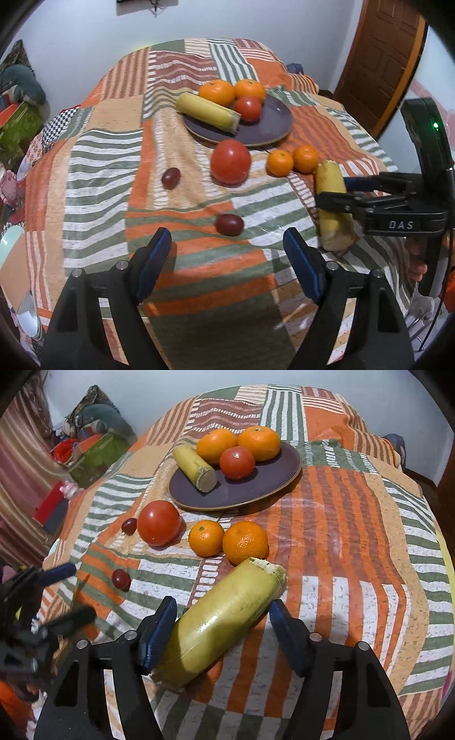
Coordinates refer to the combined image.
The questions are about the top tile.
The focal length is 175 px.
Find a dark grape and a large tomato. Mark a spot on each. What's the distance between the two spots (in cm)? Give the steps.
Dark grape: pixel (229, 224), depth: about 15.7 cm
Large tomato: pixel (231, 160), depth: about 18.1 cm
Gap across the image: about 6.1 cm
Depth gap = 18.1 - 15.7 = 2.4 cm
Total distance = sqrt(gap across the image^2 + depth gap^2) = sqrt(6.1^2 + 2.4^2) = 6.6 cm
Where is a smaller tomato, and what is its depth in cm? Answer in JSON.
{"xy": [248, 108], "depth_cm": 26.2}
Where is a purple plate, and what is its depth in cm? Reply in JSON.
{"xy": [273, 125], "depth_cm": 27.9}
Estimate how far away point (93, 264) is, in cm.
13.1
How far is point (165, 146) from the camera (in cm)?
23.6
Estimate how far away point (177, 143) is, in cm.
23.6
